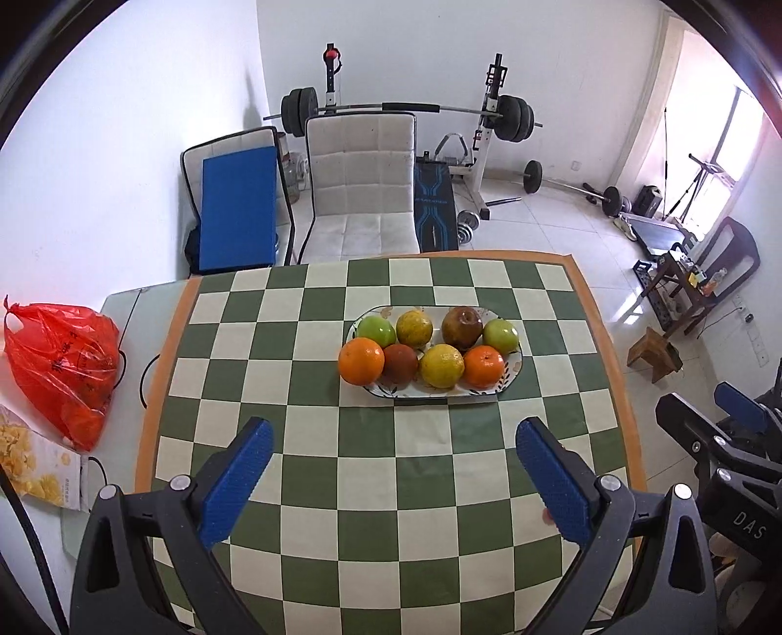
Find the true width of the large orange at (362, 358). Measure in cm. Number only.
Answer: 5.9
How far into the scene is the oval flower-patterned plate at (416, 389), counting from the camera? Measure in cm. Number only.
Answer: 41.9
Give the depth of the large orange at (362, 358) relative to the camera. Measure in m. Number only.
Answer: 0.371
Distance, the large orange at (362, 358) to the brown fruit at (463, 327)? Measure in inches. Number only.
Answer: 6.0
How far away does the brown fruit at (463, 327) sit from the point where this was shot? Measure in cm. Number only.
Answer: 42.2
